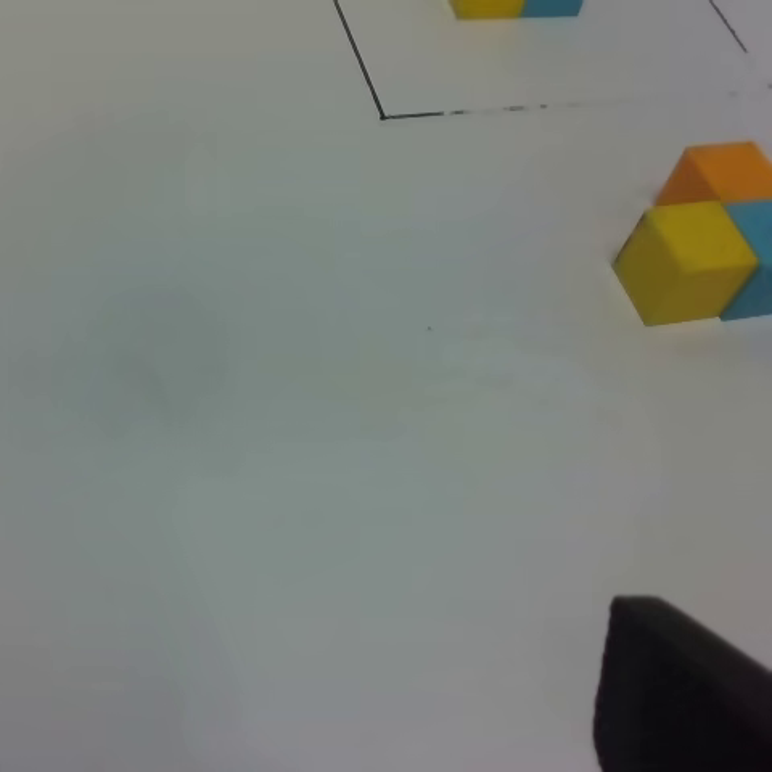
The yellow cube at (684,264) sideways from the fingers: how far?
[a] left by 18.3 cm [b] right by 18.3 cm
Answer: [b] right by 18.3 cm
The orange cube at (730,172) sideways from the fingers: how far?
[a] right by 21.3 cm [b] left by 21.3 cm
Answer: [a] right by 21.3 cm
